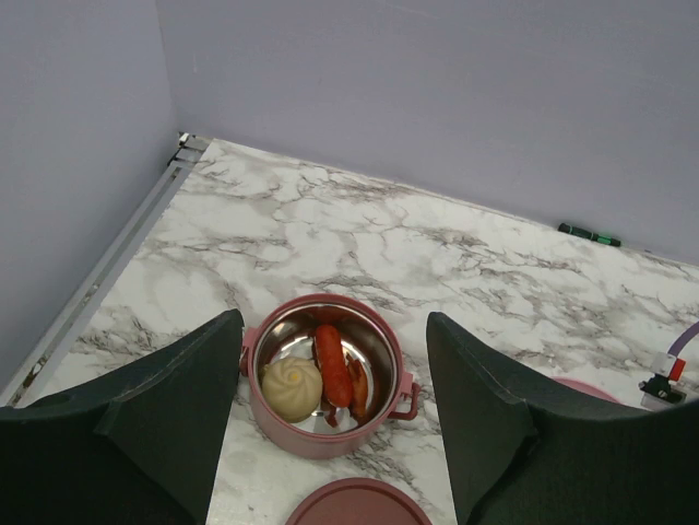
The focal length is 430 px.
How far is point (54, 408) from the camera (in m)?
0.07
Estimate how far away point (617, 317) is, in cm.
57.9
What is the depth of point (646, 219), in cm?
63.8
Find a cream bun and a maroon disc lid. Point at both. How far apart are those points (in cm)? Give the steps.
Cream bun: pixel (292, 385), depth ≈ 40.0 cm
Maroon disc lid: pixel (355, 506), depth ≈ 37.8 cm
Difference across the image ≈ 11.8 cm
Depth difference = 40.0 − 37.8 = 2.2 cm
Total distance = √(difference across the image² + depth difference²) = √(11.8² + 2.2²) = 12.0 cm
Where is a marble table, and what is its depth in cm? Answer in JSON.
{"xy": [459, 264], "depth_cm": 58.7}
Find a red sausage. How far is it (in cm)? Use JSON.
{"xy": [330, 364], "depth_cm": 42.6}
